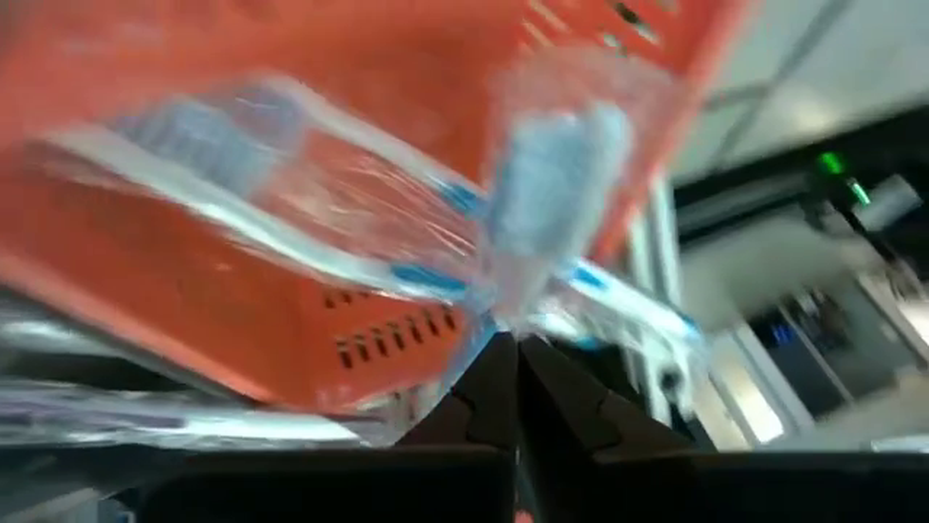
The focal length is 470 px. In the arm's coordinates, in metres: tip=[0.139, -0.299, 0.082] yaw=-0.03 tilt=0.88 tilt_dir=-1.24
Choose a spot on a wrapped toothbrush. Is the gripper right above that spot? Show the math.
Wrapped toothbrush: at (437, 240)
Going straight down, the gripper lands at: (477, 276)
Error right in the picture ≈ -0.006 m
Error up in the picture ≈ 0.002 m
Picture right, in the arm's axes = (cos(yaw), sin(yaw)) = (cos(-0.03), sin(-0.03)) = (1.000, -0.030)
Picture up, in the arm's axes = (-sin(yaw), cos(yaw)) = (0.030, 1.000)
Move = error right * picture right + error up * picture up = -0.006 * (1.000, -0.030) + 0.002 * (0.030, 1.000) = (-0.006, 0.002) m
Target = tip + move = (0.139, -0.299) + (-0.006, 0.002) = (0.133, -0.297) m
Length of the move = sqrt((-0.006)^2 + 0.002^2) = 0.006 m
Lined up (within 0.02 m)? 0.006 < 0.02, so yes
